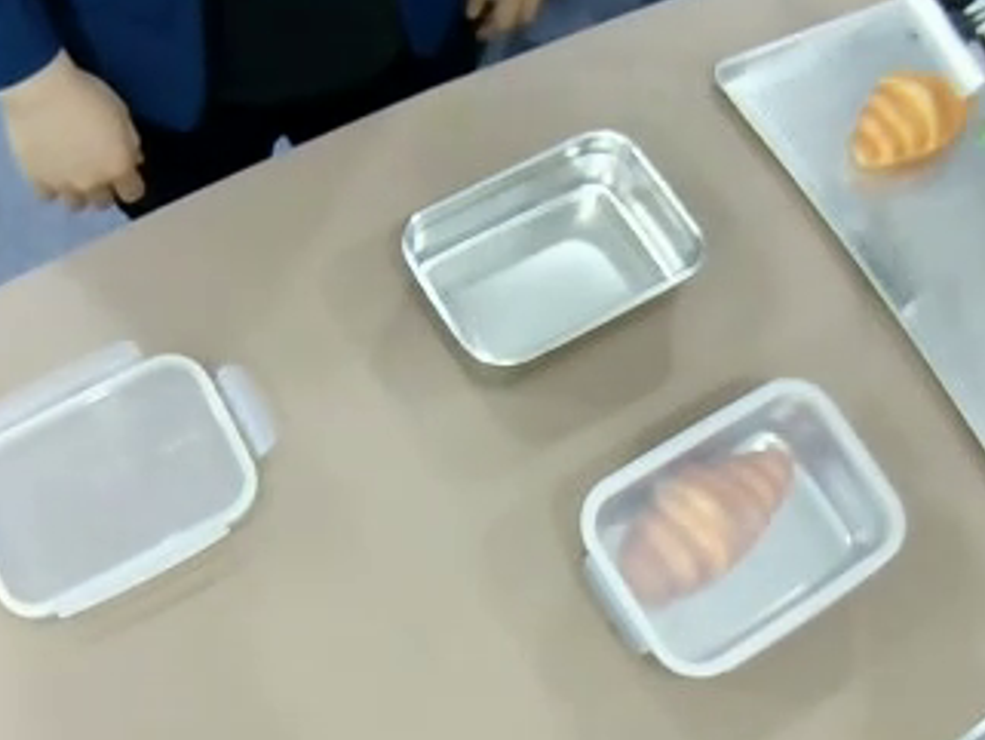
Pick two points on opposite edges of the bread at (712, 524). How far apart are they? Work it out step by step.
Actual size ≈ 7.0 cm
Edges: (669, 473), (739, 557)
Size in the image = sqrt((739 - 669)^2 + (557 - 473)^2) = 109 px
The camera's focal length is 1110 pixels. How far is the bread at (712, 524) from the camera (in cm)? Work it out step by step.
Distance from the camera = focal length * actual size / size in the image = 1110 * 7.0 / 109 = 71.3 cm
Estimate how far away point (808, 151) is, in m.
0.80
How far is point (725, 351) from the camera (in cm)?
74.5
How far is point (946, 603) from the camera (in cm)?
68.9
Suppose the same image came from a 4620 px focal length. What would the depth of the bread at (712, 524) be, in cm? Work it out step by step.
Distance from the camera = focal length * actual size / size in the image = 4620 * 7.0 / 109 = 296.7 cm
